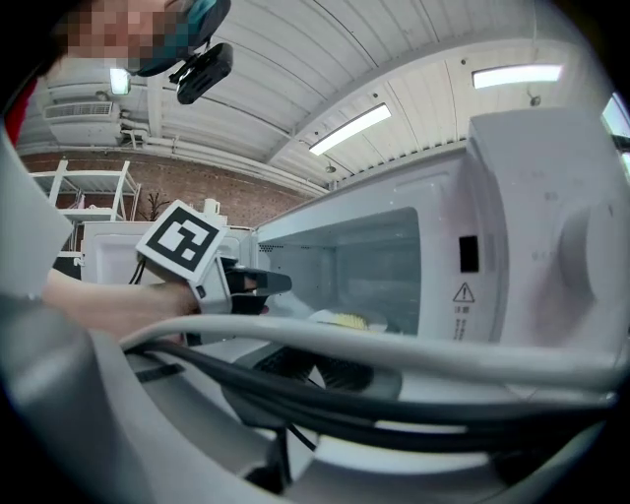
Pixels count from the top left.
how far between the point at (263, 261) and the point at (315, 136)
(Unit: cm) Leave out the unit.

229.4

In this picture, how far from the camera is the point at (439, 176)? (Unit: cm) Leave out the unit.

7.1

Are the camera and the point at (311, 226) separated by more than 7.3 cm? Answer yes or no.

yes

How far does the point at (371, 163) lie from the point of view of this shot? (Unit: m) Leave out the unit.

2.520

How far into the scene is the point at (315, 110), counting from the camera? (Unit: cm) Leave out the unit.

138.5

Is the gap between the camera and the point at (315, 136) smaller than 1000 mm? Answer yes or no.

no

